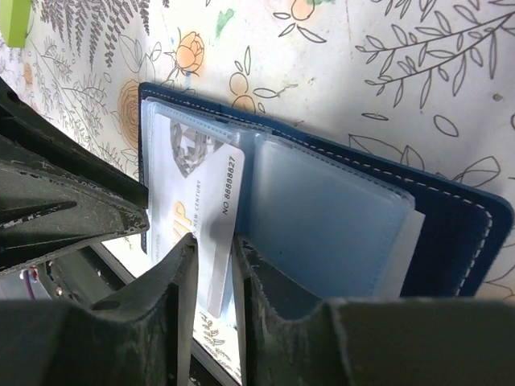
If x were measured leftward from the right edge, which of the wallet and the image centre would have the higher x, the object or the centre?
the centre
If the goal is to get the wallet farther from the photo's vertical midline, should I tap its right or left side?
left
